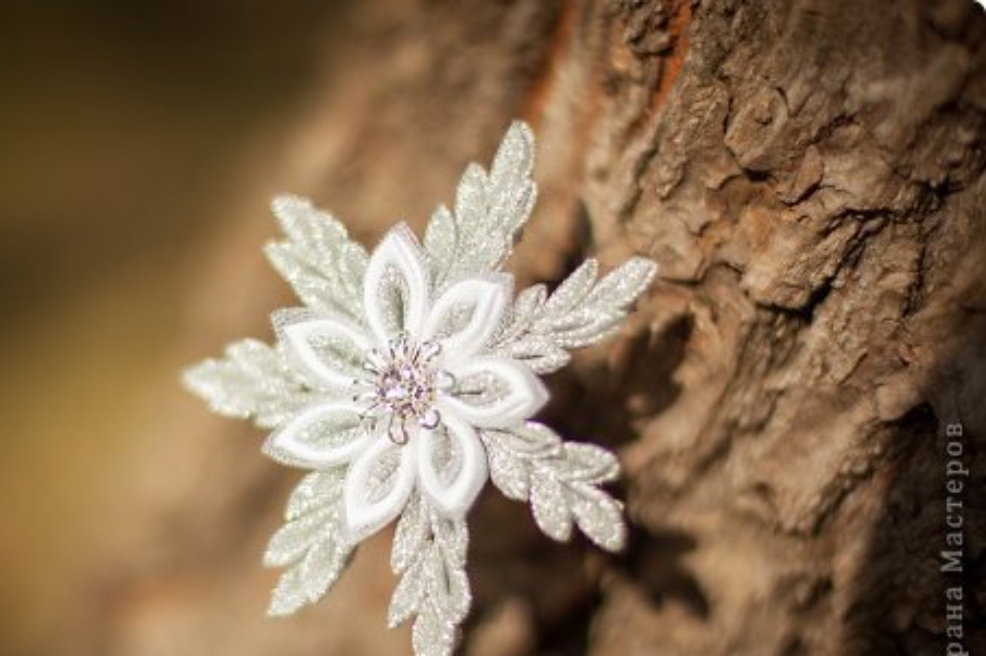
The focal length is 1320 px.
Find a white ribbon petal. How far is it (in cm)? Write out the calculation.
Location: (395, 286)
Opposite edges: (389, 343), (400, 223)
Apparent size = sqrt((400 - 389)^2 + (343 - 223)^2) = 121 px
Actual size ≈ 2.5 cm
Distance = focal length * actual size / apparent size = 1320 * 2.5 / 121 = 27.3 cm
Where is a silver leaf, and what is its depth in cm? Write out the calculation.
Location: (249, 384)
Opposite edges: (184, 371), (313, 395)
Apparent size = sqrt((313 - 184)^2 + (395 - 371)^2) = 131 px
Actual size ≈ 2.8 cm
Distance = focal length * actual size / apparent size = 1320 * 2.8 / 131 = 28.2 cm
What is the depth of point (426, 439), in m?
0.264
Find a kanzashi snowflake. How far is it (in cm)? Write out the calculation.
Location: (419, 393)
Opposite edges: (389, 624), (515, 123)
Apparent size = sqrt((515 - 389)^2 + (624 - 123)^2) = 517 px
Actual size ≈ 10.5 cm
Distance = focal length * actual size / apparent size = 1320 * 10.5 / 517 = 26.8 cm
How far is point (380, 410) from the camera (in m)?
0.268
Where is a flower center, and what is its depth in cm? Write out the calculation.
Location: (404, 386)
Opposite edges: (389, 436), (422, 343)
Apparent size = sqrt((422 - 389)^2 + (436 - 343)^2) = 99 px
Actual size ≈ 2.0 cm
Distance = focal length * actual size / apparent size = 1320 * 2.0 / 99 = 26.7 cm
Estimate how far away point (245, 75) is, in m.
0.317
